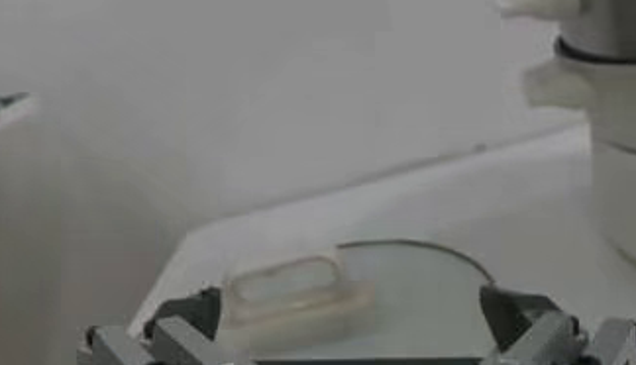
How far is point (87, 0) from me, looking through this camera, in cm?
Point (87, 0) sits about 73.5 centimetres away.

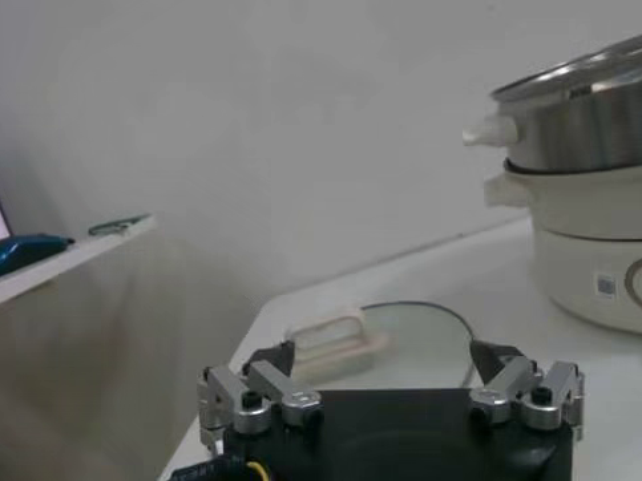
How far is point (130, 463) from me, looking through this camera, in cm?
Point (130, 463) sits about 97.5 centimetres away.

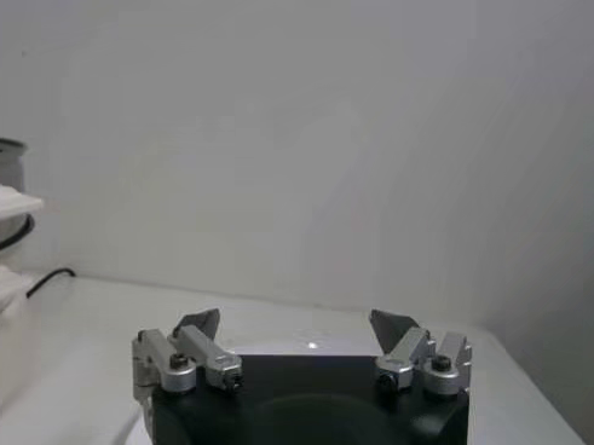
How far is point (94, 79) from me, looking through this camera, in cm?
Point (94, 79) sits about 54.6 centimetres away.

